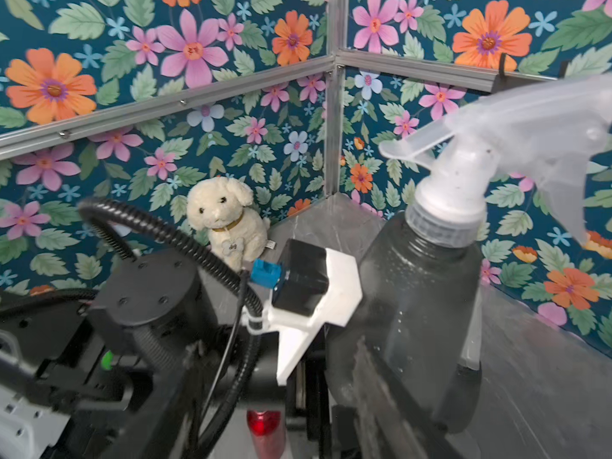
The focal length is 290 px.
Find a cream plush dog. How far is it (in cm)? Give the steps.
Position in the image: (221, 198)
Endpoints: (200, 182), (260, 254)
Size in the image = sqrt((260 - 200)^2 + (254 - 182)^2) = 94 px
Real size ≈ 22.6 cm
Distance from the camera = focal length * real size / size in the image = 290 * 22.6 / 94 = 69.7 cm
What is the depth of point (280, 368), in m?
0.184
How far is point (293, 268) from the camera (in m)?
0.167
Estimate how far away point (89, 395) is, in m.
0.201
